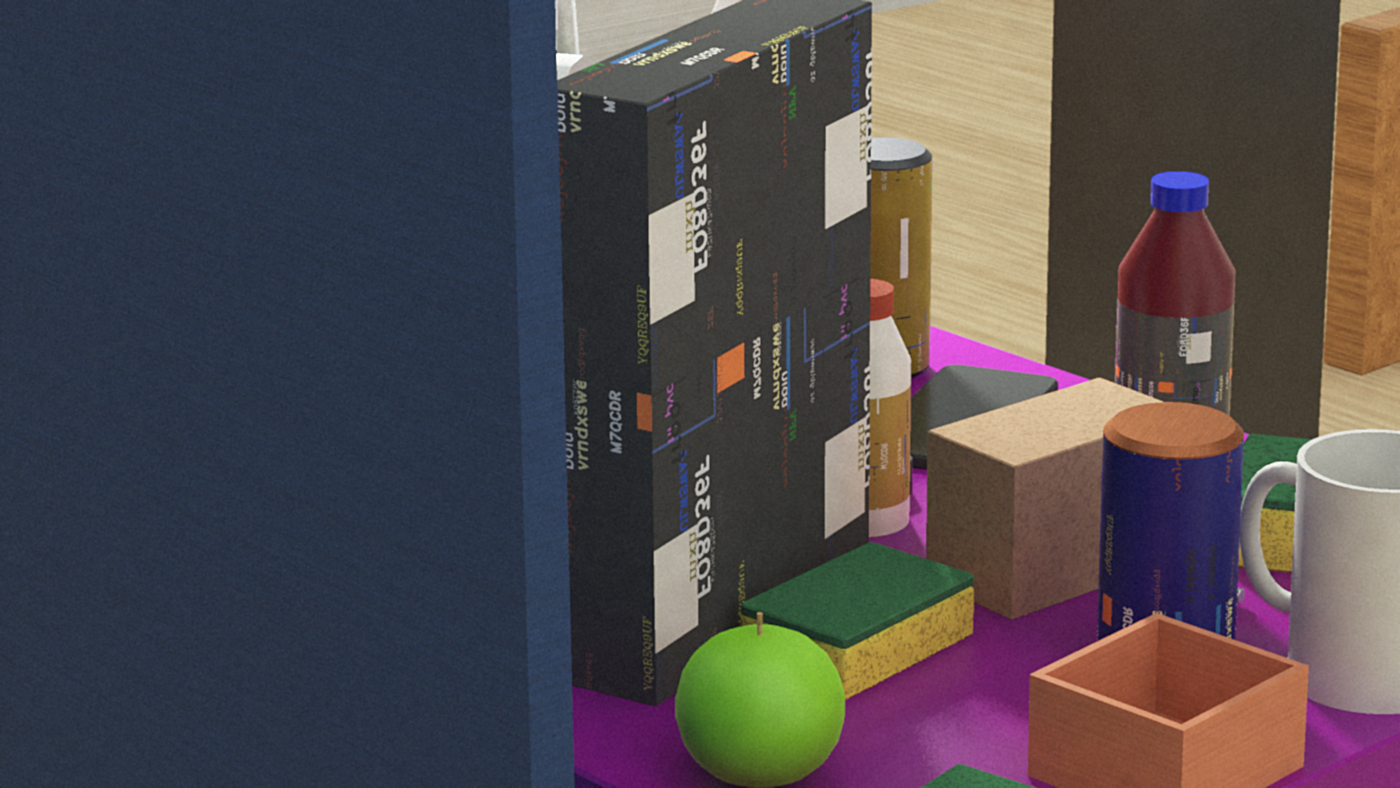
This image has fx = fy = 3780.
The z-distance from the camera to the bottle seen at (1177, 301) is 199 centimeters.
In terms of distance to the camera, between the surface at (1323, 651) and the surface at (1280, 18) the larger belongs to the surface at (1280, 18).
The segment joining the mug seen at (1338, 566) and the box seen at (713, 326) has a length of 31 centimeters.
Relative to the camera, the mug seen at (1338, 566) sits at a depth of 175 centimeters.
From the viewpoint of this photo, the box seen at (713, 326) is 176 centimeters away.
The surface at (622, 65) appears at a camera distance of 173 centimeters.
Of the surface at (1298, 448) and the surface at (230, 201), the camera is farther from the surface at (1298, 448).
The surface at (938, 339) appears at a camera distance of 225 centimeters.
